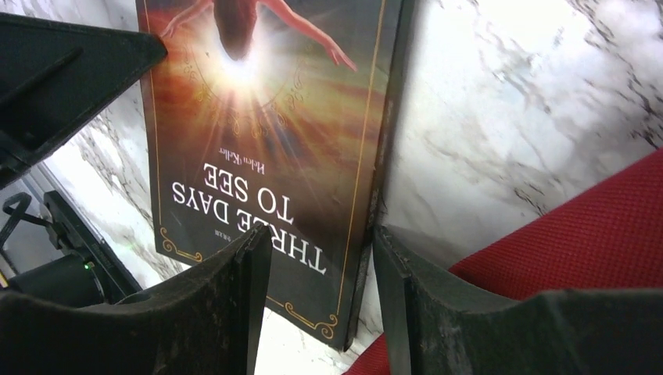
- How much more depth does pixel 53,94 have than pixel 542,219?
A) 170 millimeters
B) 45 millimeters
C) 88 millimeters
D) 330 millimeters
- B
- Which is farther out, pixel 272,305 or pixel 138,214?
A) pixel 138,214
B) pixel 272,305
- A
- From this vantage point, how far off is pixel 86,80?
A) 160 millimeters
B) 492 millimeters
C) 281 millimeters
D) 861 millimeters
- A
